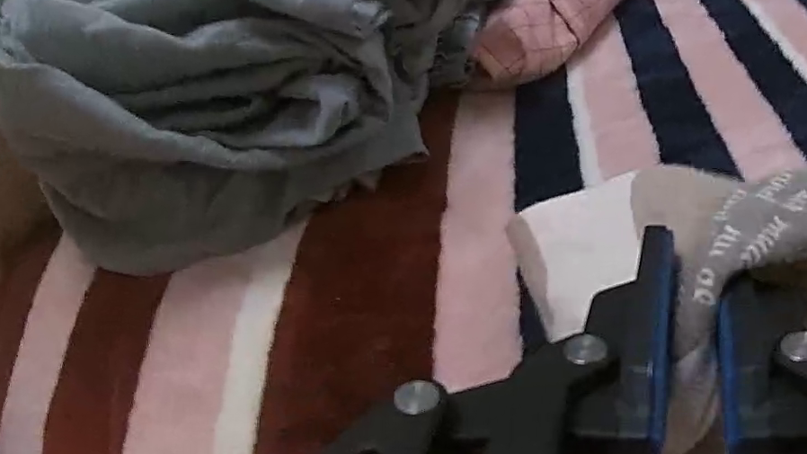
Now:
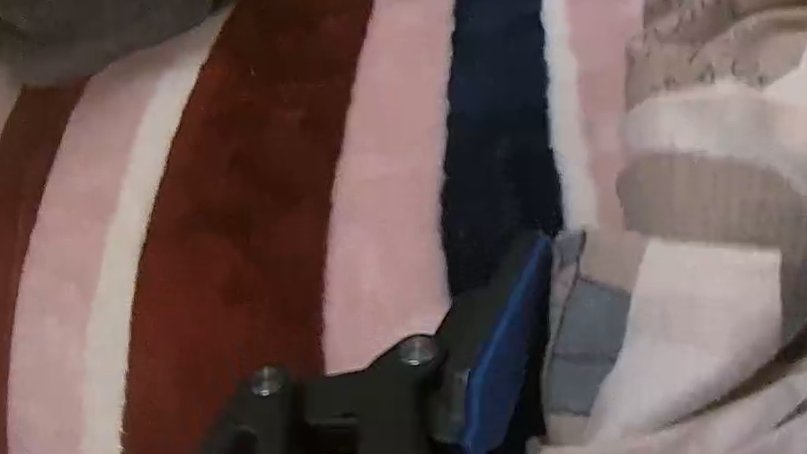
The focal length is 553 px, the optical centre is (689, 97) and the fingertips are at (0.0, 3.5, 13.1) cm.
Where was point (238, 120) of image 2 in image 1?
[329, 345]
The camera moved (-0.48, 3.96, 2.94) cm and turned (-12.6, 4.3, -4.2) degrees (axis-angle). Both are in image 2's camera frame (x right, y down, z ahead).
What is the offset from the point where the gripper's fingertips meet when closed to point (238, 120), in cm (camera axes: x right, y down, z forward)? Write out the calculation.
Match in image 1: (329, 345)
Lens distortion: too large to triangulate
Depth ≈ 13.7 cm
Right of the camera ≈ -14.9 cm
Down from the camera ≈ 0.8 cm
From the fingertips = (right, down, depth) − fingertips = (-14.9, 0.8, 13.7) − (0.0, 3.5, 13.1) = (-14.9, -2.7, 0.6) cm
Between the fingers? no
